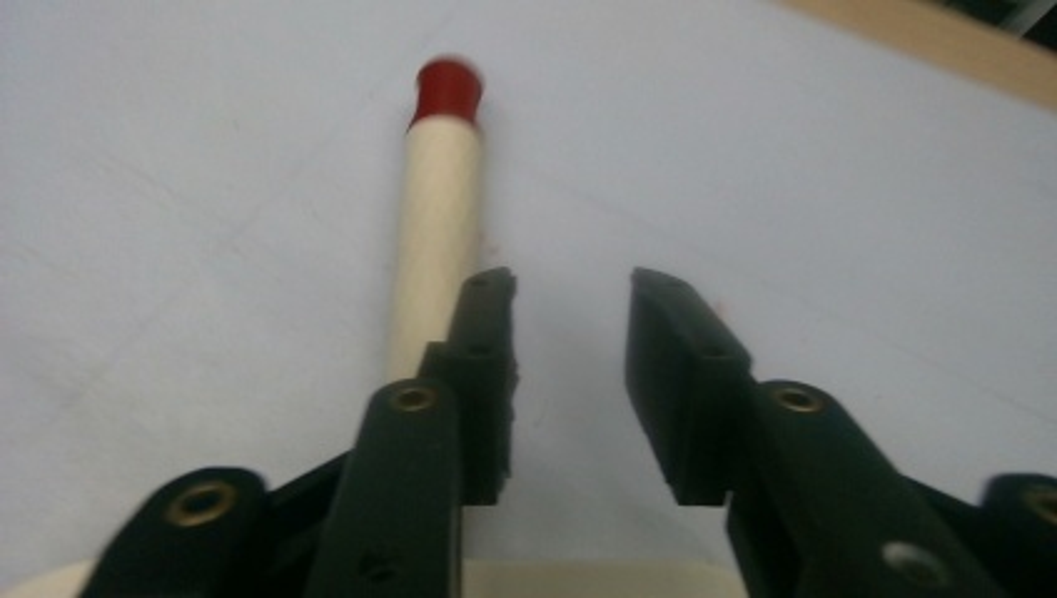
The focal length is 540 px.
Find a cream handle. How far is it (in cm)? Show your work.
Position in the image: (437, 213)
Opposite edges: (400, 217), (482, 224)
Size in pixels = √((482 − 400)² + (224 − 217)²) = 82 px
Physical size ≈ 2.4 cm
Distance = focal length × physical size ÷ size in pixels = 540 × 2.4 ÷ 82 = 15.8 cm
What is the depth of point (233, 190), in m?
0.163
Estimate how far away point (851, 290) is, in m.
0.178
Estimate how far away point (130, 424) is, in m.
0.128
